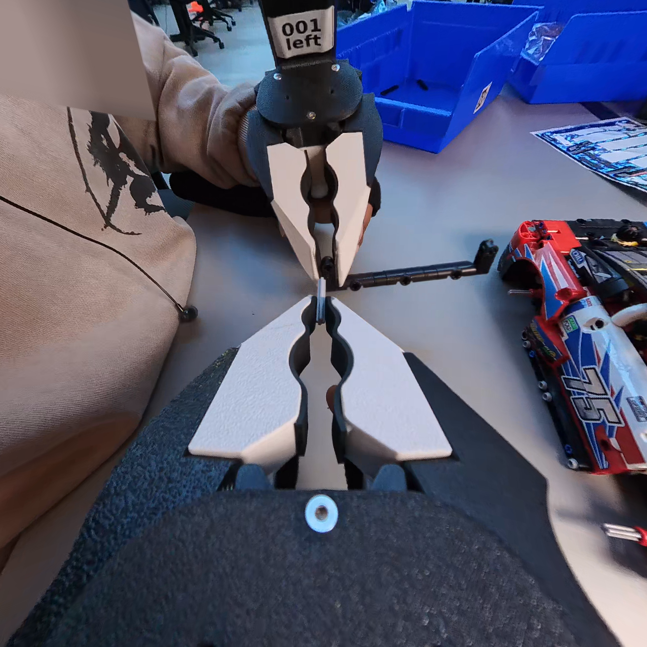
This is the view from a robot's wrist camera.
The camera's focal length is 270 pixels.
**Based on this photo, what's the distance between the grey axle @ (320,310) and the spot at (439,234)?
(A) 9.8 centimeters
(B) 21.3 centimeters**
B

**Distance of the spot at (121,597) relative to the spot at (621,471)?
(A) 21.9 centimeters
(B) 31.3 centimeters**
A

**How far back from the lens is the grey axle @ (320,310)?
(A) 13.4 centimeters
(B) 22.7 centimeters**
A

